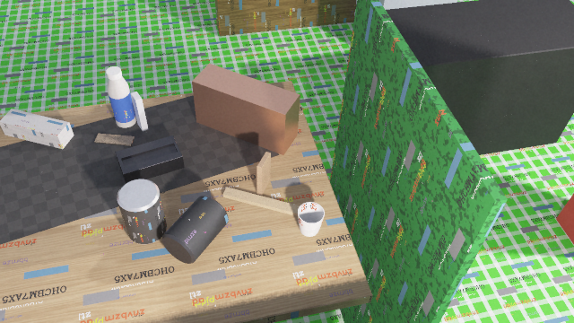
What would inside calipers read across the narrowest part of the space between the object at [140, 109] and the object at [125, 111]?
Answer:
0.7 cm
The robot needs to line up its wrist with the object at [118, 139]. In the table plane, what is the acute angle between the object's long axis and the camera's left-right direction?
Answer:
5°
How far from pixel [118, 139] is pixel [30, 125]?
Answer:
18.4 cm
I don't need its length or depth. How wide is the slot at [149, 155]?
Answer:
2.8 cm
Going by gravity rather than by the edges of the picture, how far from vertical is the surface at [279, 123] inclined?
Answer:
0°
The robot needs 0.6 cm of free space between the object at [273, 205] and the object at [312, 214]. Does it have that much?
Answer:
Yes
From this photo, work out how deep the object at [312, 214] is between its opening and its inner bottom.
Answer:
4.7 cm
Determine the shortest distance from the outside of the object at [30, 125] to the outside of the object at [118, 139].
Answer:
5.2 cm
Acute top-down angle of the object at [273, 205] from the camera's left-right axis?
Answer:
16°
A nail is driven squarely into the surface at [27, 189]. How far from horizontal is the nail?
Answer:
90°
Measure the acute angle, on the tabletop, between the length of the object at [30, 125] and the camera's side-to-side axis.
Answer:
16°
